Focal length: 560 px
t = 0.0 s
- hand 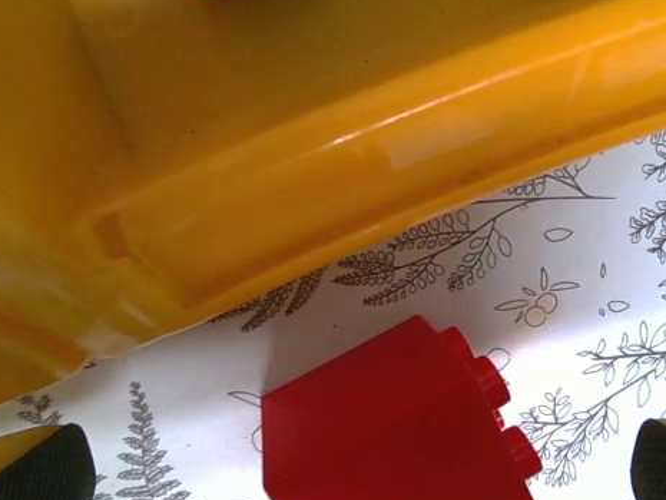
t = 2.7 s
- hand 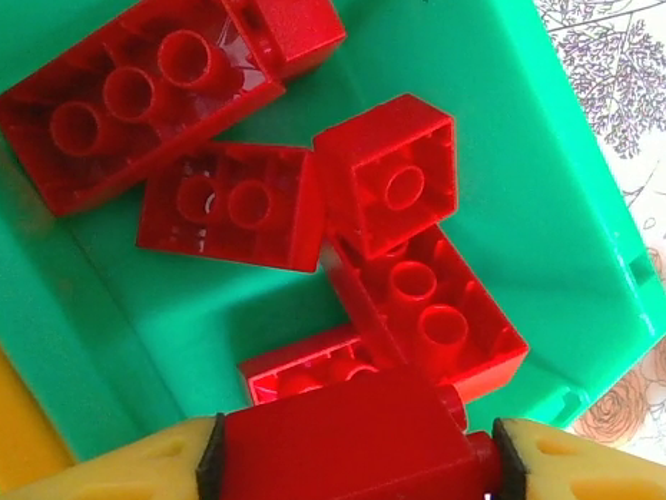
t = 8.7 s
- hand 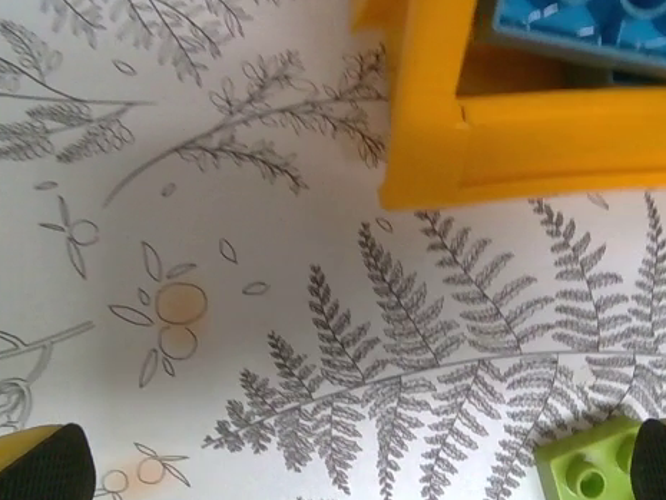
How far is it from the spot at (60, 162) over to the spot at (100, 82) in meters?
approx. 0.023 metres
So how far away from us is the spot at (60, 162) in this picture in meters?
approx. 0.143 metres
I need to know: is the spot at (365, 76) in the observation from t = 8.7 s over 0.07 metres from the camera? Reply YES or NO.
YES
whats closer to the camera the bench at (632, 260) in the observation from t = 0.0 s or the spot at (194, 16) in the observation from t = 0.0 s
the spot at (194, 16) in the observation from t = 0.0 s
